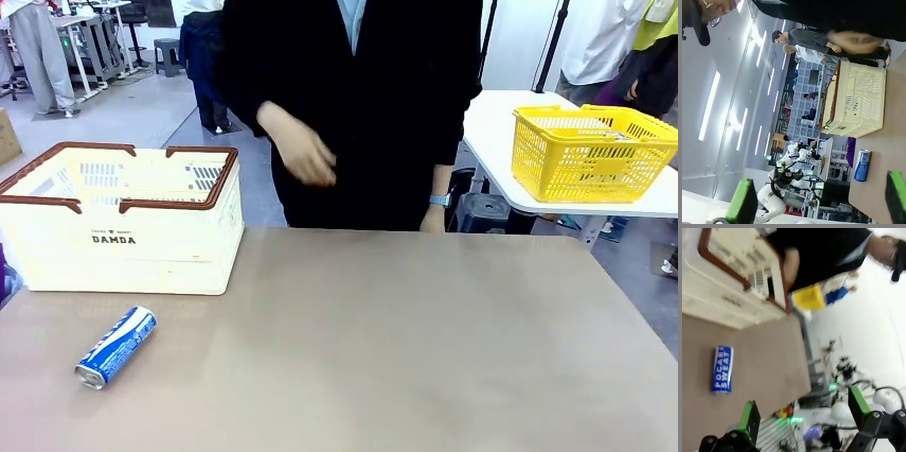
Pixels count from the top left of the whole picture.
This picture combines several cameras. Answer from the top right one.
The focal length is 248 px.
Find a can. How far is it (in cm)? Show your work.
Position in the image: (863, 166)
Opposite edges: (859, 181), (865, 149)
Size in pixels = √((865 − 859)² + (181 − 149)²) = 33 px
Actual size ≈ 12.9 cm
Distance from the camera = focal length × actual size ÷ size in pixels = 248 × 12.9 ÷ 33 = 96.9 cm
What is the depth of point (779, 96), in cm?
543.9
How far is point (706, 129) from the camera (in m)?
3.099
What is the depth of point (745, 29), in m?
3.820
